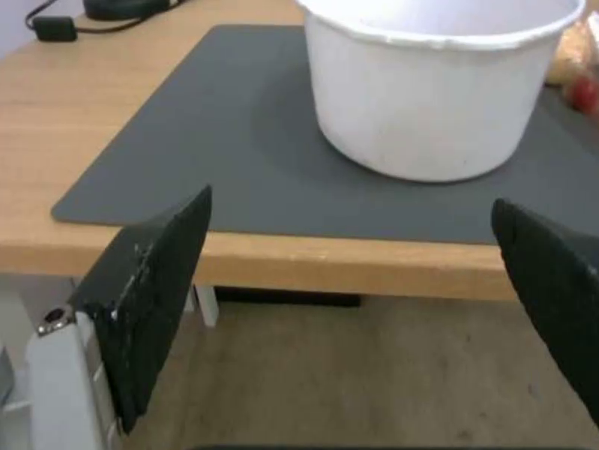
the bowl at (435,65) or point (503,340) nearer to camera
the bowl at (435,65)
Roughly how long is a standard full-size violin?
A full-size violin is about 60 centimetres long.
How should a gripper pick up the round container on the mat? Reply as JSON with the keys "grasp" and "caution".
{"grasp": "pinch the rim with one finger inside and one outside", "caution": "lift slowly and keep it level in case there is something inside"}
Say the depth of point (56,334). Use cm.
approx. 7.5 cm
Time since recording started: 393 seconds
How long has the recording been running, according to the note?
393 seconds
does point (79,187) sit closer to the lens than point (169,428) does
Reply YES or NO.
YES
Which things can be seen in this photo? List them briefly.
White tub, grey mat, wooden table, black cable, gripper fingers, partly visible red and tan items
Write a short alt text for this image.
A robot gripper faces a white tub sitting on a dark grey mat at the edge of a wooden table.
